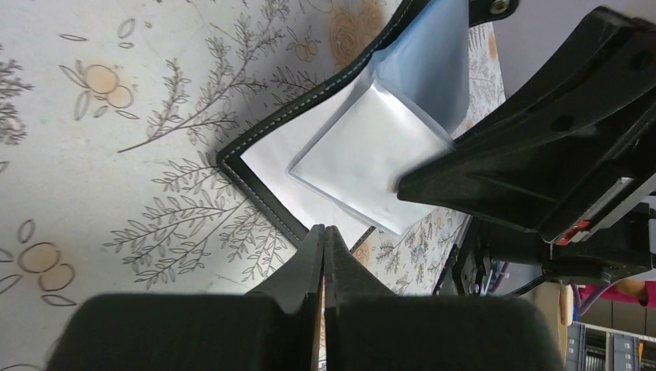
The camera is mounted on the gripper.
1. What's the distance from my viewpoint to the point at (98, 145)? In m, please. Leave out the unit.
0.115
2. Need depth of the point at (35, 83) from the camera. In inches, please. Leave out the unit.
4.1
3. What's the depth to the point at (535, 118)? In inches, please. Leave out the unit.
6.1
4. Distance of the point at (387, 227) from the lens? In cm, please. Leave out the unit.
19.9
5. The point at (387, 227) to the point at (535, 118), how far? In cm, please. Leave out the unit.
9.4
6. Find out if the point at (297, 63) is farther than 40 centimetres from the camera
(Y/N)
N
